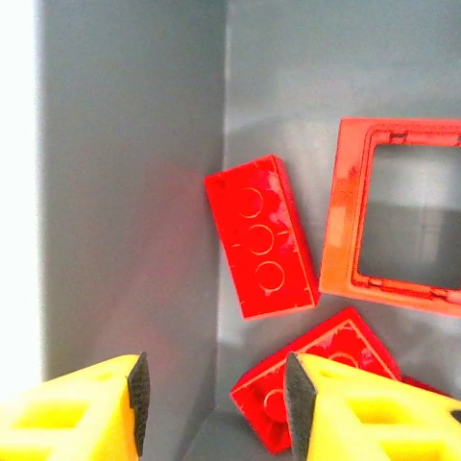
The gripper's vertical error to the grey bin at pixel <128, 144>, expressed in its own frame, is 4.7 centimetres up.
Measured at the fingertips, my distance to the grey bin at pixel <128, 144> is 6.8 centimetres.
